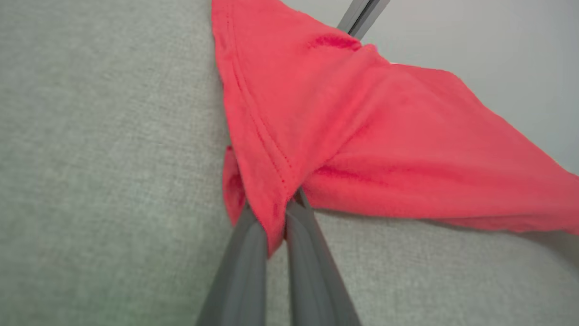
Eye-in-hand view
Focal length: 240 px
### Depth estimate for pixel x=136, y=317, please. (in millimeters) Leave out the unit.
77

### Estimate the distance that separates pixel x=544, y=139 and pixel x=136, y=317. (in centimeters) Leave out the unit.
101.0

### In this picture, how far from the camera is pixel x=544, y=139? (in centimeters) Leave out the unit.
67.6

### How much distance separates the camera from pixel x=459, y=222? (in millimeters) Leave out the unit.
162

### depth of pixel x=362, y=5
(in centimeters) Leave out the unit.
45.8

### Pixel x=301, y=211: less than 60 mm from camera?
nope

